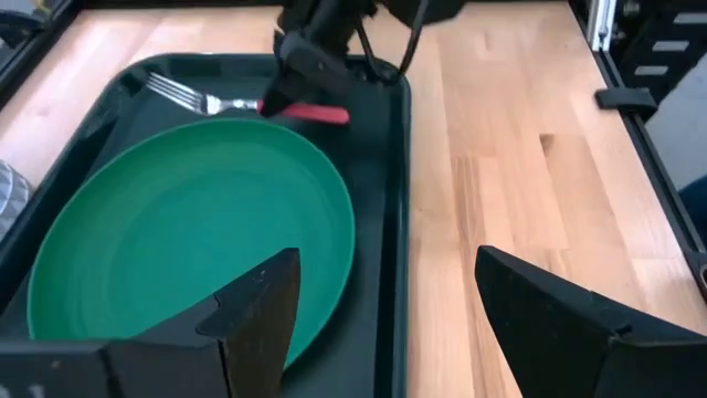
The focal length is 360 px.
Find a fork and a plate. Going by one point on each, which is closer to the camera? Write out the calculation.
Fork: pixel (238, 105), depth ≈ 41.8 cm
Plate: pixel (189, 243), depth ≈ 32.0 cm
Compare the depths: 32.0 < 41.8
Answer: plate
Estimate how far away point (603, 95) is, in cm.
38.9
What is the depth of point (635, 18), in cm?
51.1
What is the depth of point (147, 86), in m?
0.44
